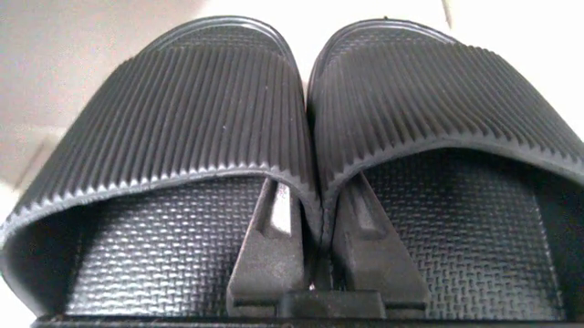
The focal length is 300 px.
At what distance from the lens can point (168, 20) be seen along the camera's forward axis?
26.8 centimetres
